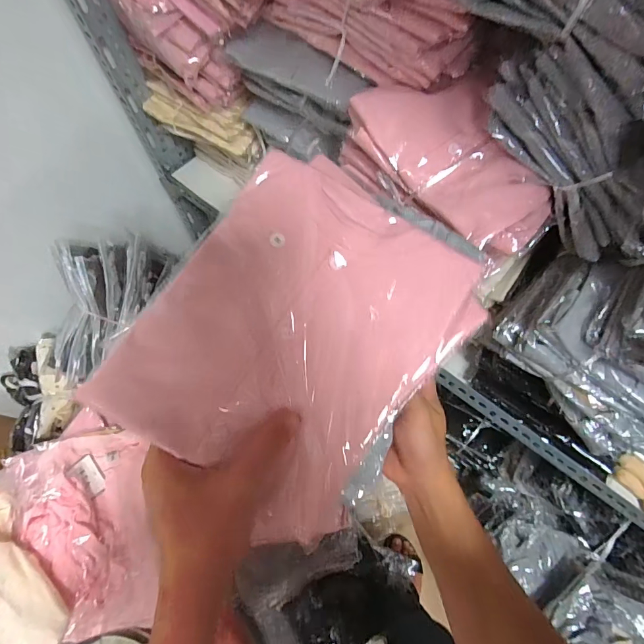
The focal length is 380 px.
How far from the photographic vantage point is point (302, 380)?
11.82 inches

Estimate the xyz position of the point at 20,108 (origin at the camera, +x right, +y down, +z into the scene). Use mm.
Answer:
(-478, -337, 603)

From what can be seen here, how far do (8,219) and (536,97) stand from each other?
0.84m

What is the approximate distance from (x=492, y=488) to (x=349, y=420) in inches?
35.40

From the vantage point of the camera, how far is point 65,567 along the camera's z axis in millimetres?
485

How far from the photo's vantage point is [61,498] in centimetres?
51.2

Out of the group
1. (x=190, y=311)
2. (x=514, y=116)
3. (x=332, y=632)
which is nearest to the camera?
(x=190, y=311)

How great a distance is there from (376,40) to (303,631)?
114.3 cm

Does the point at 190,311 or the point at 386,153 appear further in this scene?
the point at 386,153

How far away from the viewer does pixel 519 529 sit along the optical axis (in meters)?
0.90

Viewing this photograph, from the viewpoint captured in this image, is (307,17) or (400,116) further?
(307,17)

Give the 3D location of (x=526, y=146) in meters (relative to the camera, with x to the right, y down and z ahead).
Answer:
(0.193, -0.166, 0.360)

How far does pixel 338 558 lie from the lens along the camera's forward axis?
695 mm

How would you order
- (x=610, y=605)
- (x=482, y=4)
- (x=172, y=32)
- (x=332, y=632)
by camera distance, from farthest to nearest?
(x=332, y=632) → (x=610, y=605) → (x=172, y=32) → (x=482, y=4)

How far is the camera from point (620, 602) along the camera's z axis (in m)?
0.78

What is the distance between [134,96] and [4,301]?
18.68 inches

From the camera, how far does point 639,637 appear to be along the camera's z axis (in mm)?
764

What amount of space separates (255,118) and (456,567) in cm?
61.0

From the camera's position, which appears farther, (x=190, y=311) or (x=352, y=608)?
(x=352, y=608)

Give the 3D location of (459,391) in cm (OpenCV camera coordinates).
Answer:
(22.5, 11.4, 62.4)

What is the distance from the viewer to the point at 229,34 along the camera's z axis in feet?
1.48

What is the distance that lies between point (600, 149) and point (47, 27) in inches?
28.00

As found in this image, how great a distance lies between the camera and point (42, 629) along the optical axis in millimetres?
475
